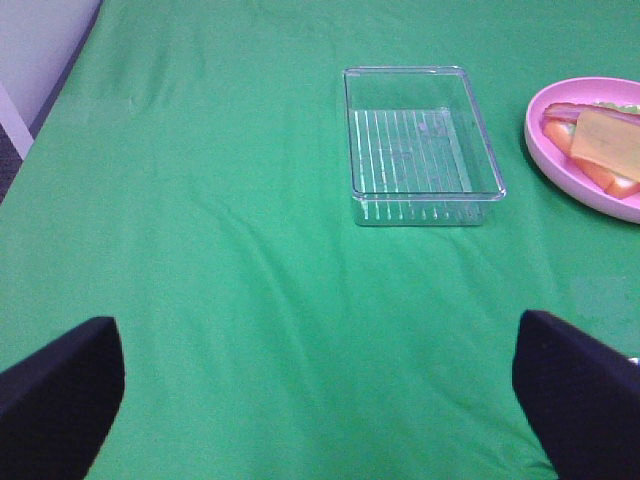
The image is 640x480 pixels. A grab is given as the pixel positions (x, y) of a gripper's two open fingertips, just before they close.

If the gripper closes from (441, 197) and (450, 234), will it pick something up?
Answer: No

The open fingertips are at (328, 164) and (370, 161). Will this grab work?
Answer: Yes

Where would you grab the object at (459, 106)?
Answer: [[337, 151], [360, 151]]

